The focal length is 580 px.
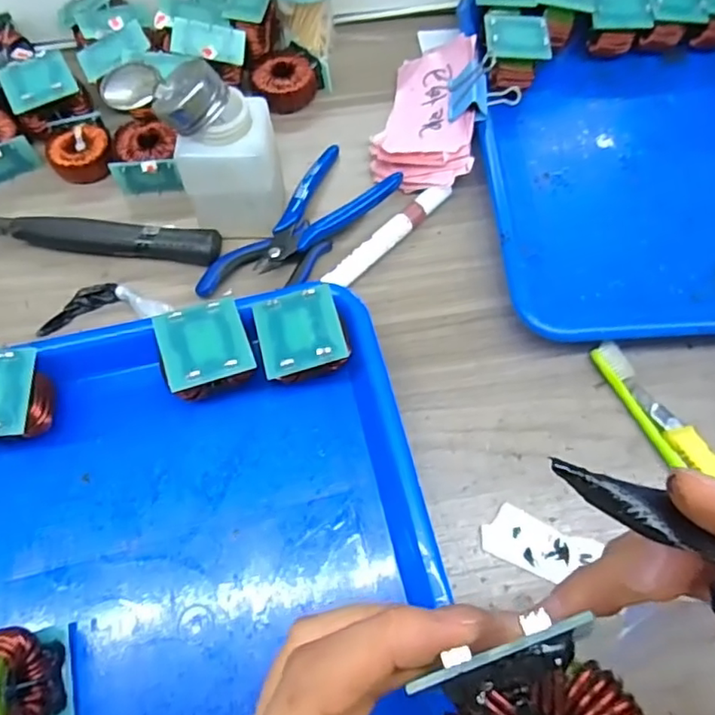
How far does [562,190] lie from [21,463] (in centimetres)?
39.4

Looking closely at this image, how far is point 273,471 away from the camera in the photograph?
0.337 metres

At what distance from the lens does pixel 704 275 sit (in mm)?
388

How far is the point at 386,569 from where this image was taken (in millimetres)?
314

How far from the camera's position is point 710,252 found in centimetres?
39.5

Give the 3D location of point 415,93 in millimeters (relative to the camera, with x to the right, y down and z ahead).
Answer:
(46, -208, 445)

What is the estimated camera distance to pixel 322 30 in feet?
1.517

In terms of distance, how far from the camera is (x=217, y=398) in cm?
34.6

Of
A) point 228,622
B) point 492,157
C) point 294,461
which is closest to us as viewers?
point 228,622

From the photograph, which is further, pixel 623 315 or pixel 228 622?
pixel 623 315

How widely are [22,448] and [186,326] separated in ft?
0.393

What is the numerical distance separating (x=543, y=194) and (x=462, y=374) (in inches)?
6.23

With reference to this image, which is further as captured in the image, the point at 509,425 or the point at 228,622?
the point at 509,425

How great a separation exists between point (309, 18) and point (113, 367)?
307 mm

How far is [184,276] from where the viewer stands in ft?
1.287

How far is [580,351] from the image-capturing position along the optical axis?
367 millimetres

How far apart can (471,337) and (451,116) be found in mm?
166

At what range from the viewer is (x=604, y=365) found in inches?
13.95

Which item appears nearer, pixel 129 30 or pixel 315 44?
pixel 129 30

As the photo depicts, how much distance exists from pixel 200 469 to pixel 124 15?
33.3cm

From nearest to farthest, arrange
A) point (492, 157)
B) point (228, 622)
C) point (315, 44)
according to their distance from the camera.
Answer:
point (228, 622), point (492, 157), point (315, 44)

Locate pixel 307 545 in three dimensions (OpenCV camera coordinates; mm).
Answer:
(-26, 99, 320)

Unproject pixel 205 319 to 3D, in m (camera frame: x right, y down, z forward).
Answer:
(-0.084, -0.022, 0.326)
